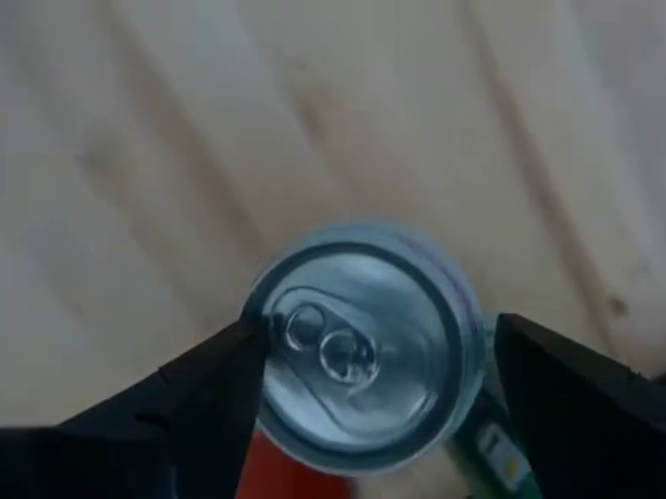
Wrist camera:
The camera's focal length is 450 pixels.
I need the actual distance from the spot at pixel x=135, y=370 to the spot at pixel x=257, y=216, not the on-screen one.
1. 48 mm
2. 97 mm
2
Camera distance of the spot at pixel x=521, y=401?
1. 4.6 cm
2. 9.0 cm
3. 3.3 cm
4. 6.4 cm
2
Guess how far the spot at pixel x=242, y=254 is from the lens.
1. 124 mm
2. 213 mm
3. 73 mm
2
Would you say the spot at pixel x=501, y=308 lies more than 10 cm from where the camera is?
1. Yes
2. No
1
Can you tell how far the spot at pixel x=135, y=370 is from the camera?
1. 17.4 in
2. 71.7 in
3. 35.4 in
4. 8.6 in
4
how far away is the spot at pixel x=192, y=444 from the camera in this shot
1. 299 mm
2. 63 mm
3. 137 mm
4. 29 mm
2
